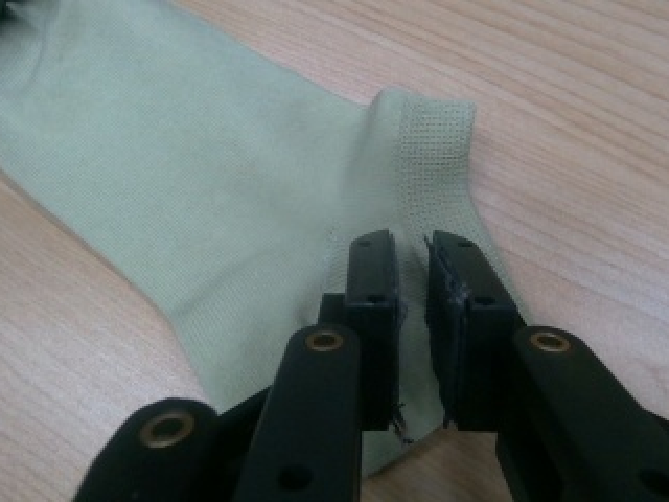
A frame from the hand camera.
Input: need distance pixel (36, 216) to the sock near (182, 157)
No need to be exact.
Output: ~47 mm
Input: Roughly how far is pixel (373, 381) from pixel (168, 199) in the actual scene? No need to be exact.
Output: ~67 mm
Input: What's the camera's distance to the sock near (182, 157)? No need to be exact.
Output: ~115 mm
